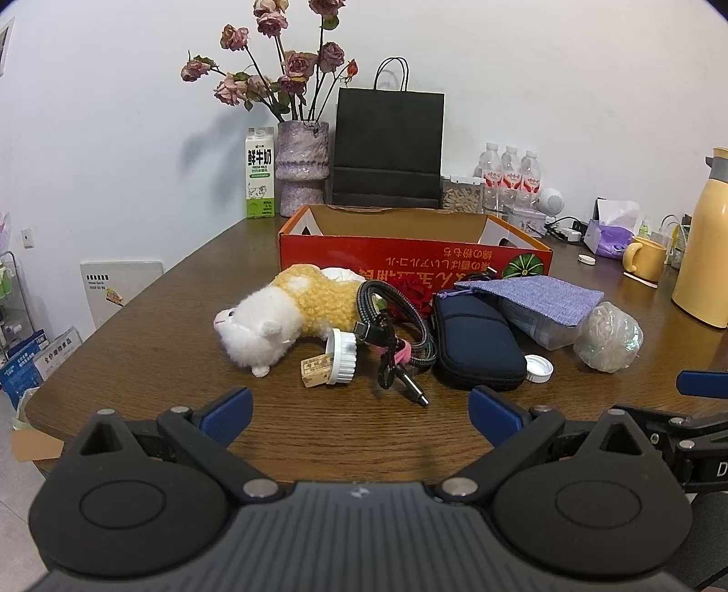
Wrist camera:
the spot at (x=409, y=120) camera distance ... 70.0cm
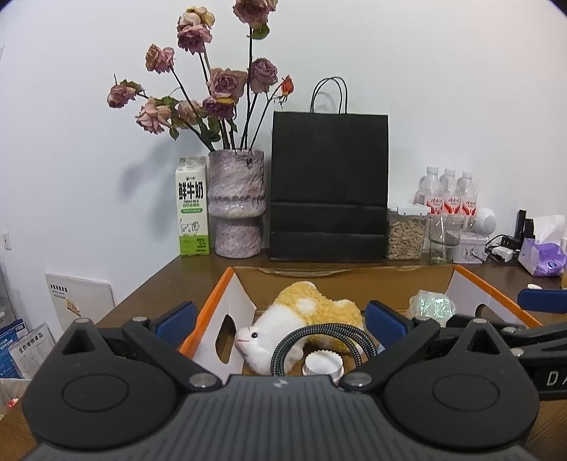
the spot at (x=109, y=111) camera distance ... 63.1cm
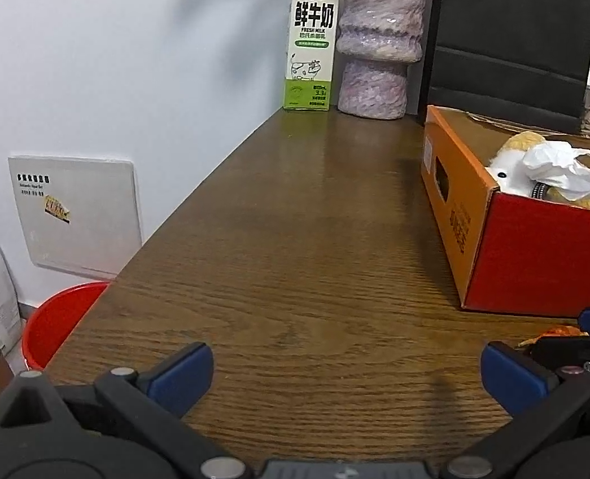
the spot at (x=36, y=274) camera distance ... 111.1cm
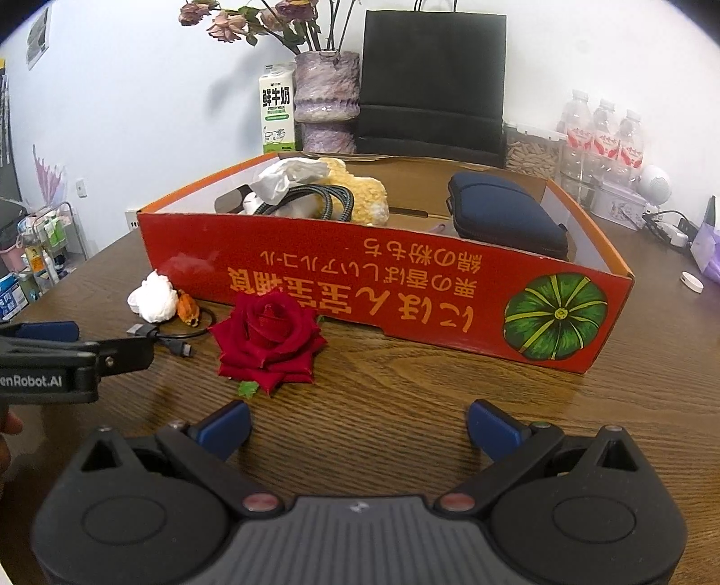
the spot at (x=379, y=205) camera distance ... 29.7cm
